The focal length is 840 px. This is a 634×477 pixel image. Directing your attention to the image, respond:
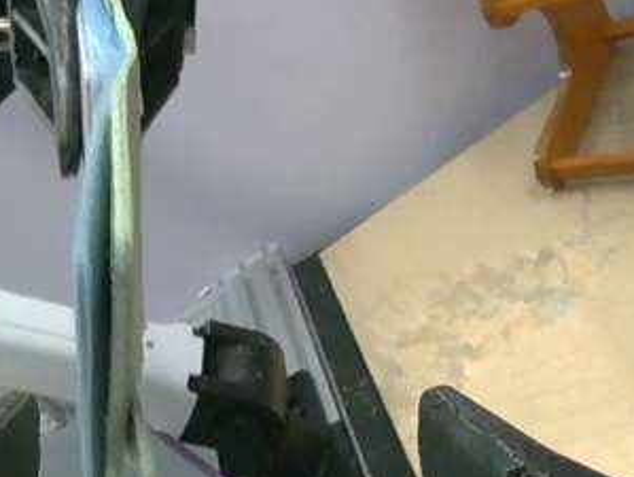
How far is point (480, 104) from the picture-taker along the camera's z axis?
85.2 cm

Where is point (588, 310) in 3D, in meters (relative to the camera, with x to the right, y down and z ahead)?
(0.194, 0.053, 0.619)

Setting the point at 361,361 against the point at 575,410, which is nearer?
the point at 575,410

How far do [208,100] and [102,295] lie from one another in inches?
26.10

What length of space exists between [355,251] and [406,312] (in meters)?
0.119

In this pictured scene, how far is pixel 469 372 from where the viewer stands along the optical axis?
641 millimetres

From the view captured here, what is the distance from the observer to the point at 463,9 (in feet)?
2.615

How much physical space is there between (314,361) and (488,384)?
0.580ft

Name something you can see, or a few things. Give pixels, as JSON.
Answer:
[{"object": "card holder", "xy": [102, 217]}]

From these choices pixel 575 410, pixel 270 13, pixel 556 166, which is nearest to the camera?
pixel 575 410

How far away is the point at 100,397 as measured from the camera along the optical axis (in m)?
0.144

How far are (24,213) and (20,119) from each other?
0.098m

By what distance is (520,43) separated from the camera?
82.9 cm

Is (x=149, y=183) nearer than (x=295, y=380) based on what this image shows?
No

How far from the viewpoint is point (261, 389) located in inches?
22.22

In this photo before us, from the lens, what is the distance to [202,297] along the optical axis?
2.959 ft

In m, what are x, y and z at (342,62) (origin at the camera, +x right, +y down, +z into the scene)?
(0.022, -0.162, 0.797)

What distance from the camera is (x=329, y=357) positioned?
741mm
